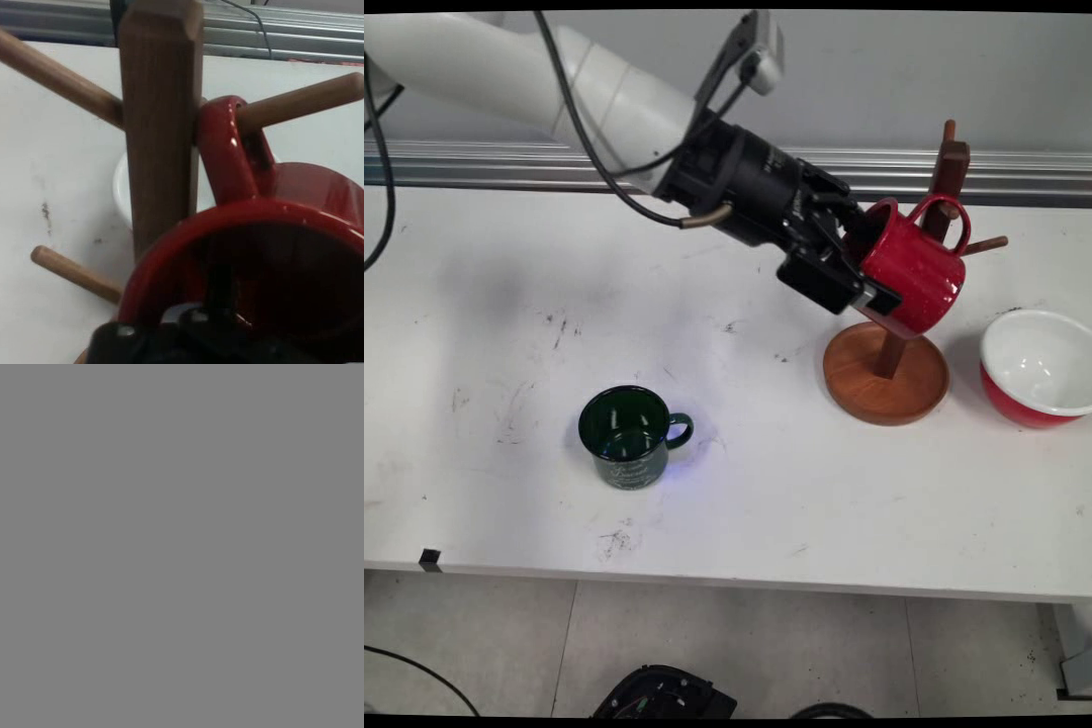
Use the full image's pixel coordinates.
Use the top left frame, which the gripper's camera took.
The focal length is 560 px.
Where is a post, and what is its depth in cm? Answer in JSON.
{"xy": [159, 119], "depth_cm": 18.2}
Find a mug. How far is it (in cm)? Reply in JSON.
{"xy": [335, 229], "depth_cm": 16.5}
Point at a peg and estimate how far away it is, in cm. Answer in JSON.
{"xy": [308, 101], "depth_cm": 18.3}
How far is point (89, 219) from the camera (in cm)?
50.6
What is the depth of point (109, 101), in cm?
19.5
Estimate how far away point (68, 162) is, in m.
0.553
